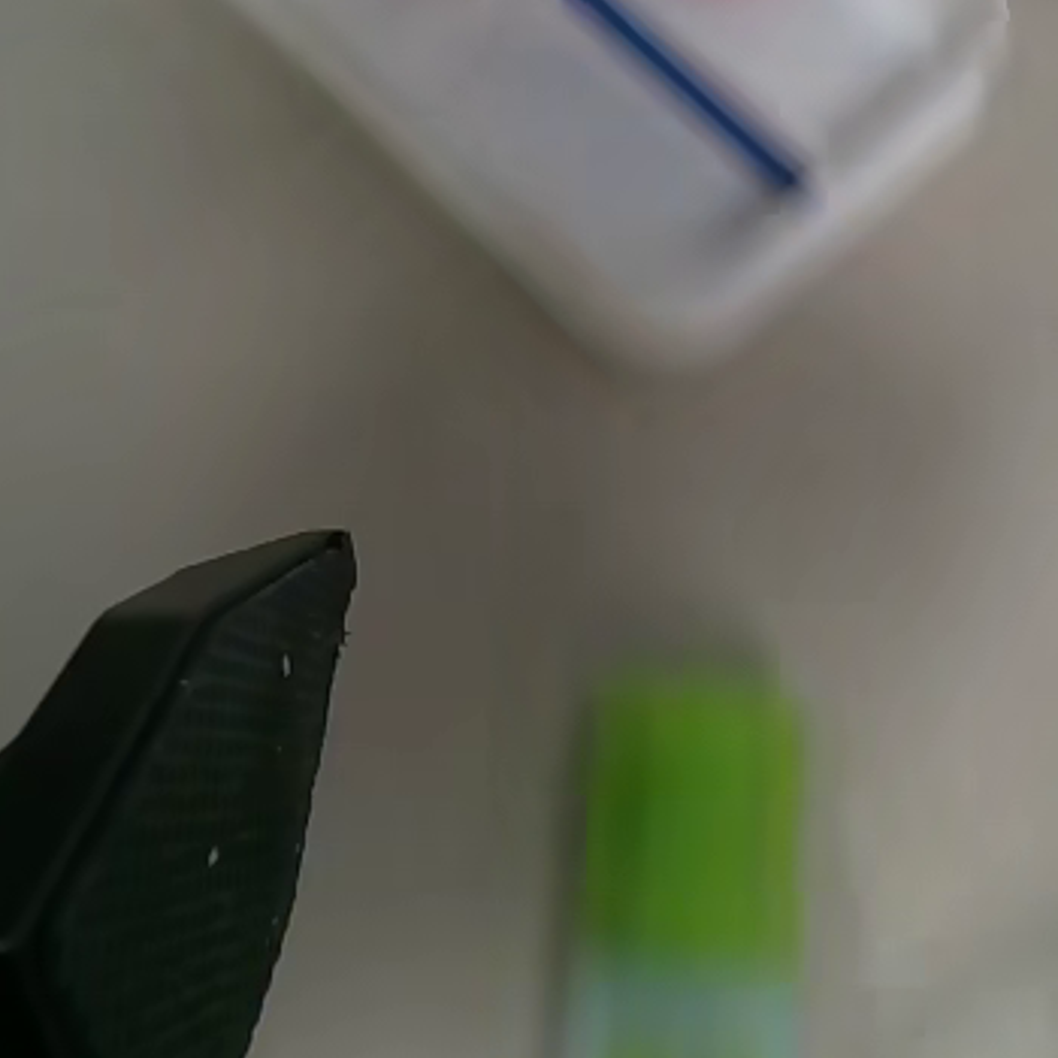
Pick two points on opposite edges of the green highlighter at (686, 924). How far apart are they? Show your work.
Real span ≈ 2.9 cm
Endpoints: (571, 919), (804, 931)
Span in pixels = √((804 − 571)² + (931 − 919)²) = 233 px
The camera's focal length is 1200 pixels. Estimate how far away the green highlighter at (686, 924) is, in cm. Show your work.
Depth = focal length × real span / span in pixels = 1200 × 2.9 / 233 = 14.9 cm
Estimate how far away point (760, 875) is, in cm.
14.8
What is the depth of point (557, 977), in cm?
14.1
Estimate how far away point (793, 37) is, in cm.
19.8
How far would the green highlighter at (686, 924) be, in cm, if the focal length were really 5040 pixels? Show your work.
Depth = focal length × real span / span in pixels = 5040 × 2.9 / 233 = 62.7 cm
